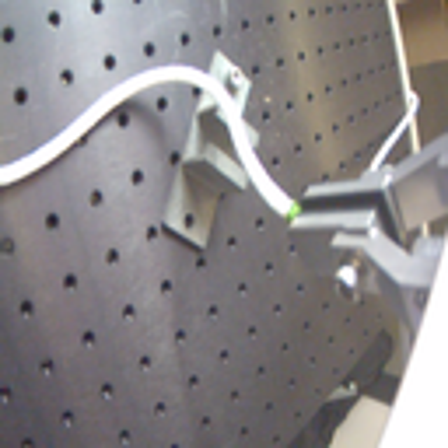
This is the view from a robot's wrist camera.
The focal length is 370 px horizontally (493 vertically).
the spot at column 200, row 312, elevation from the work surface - 0.0 cm
